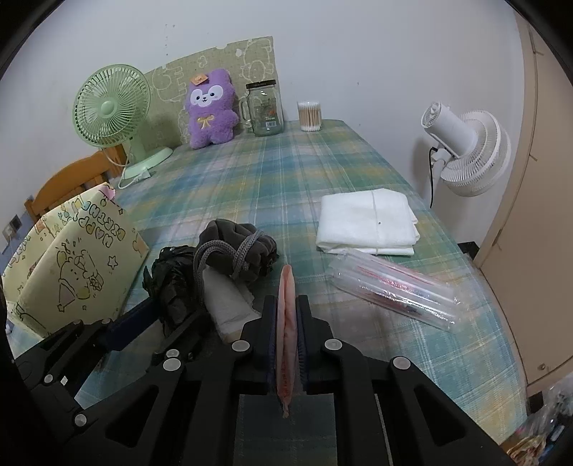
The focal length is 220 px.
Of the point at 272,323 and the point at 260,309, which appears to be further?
the point at 260,309

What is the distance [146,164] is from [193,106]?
200 mm

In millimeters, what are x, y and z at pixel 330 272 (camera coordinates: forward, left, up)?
(177, -37, -21)

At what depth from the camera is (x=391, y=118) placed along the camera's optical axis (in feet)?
1.82

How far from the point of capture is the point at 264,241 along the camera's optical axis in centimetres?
16.5

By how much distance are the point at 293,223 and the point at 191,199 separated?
0.565ft

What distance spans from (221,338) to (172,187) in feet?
1.05

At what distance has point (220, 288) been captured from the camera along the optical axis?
15.4 cm

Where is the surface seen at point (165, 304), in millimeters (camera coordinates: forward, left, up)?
(134, 83, -40)

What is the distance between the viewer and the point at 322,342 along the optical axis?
83mm

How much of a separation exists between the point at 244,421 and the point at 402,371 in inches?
3.89

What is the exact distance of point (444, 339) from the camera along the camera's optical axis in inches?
4.56

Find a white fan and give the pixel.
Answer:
(466, 150)

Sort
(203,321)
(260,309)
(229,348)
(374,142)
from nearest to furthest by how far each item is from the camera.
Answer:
(229,348) < (203,321) < (260,309) < (374,142)

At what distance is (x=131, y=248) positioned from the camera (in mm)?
194

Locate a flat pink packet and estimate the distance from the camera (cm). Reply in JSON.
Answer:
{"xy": [287, 304], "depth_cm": 11.4}

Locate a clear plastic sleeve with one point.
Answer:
(396, 289)

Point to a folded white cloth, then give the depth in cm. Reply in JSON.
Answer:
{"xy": [365, 222], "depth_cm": 18.0}

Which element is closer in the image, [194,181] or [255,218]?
[255,218]

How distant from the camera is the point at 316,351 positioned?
0.254ft

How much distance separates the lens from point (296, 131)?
49.0 centimetres
